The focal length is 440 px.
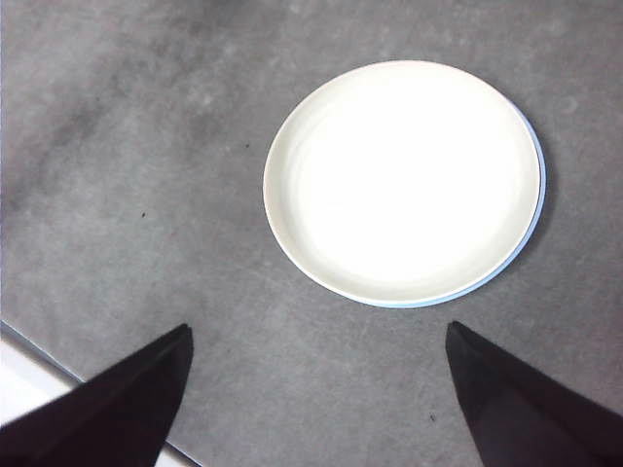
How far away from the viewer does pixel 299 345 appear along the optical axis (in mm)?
337

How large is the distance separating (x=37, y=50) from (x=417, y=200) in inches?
21.61

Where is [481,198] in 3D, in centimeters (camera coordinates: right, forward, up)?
(12.3, 33.4, 2.5)

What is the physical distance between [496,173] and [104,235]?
0.361 m

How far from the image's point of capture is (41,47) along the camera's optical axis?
1.899 feet

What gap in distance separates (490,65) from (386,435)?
30.9 centimetres

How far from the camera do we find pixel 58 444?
0.228 ft

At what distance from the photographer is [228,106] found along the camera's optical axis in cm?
44.1

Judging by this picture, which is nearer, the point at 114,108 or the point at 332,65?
the point at 332,65

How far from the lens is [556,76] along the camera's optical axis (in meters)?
0.357

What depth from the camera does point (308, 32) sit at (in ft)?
1.474

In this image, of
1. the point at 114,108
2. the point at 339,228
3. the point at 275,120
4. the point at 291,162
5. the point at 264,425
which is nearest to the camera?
the point at 264,425

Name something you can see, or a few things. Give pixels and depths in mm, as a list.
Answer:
- blue plate (536, 194): 307 mm
- white plate (402, 180): 358 mm

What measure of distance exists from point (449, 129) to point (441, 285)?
0.439 ft

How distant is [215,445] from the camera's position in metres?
0.328

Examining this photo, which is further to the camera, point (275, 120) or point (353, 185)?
point (275, 120)

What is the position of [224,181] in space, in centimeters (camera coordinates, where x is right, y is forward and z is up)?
(-8.9, 41.1, 4.8)

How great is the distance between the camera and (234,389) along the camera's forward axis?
339mm
